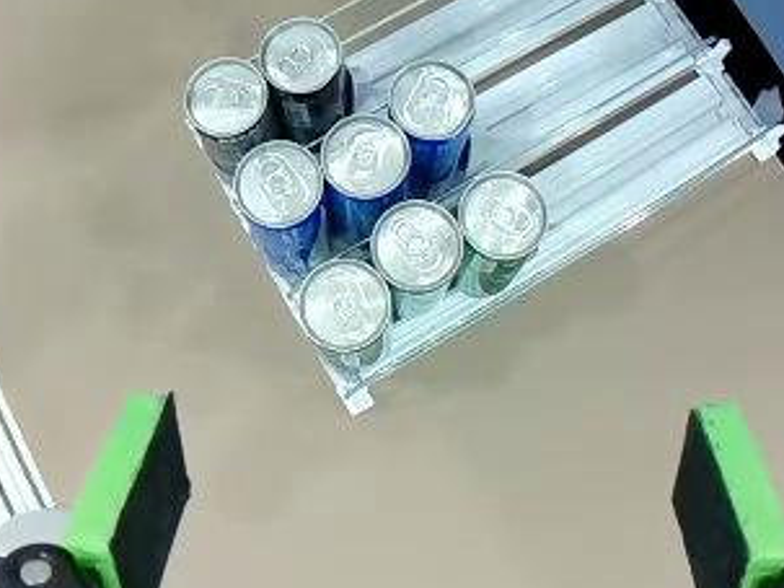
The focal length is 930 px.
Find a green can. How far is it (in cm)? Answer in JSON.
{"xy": [505, 216], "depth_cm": 52.3}
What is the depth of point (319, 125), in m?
0.61
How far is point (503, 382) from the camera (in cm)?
63.3
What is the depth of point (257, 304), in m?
0.65
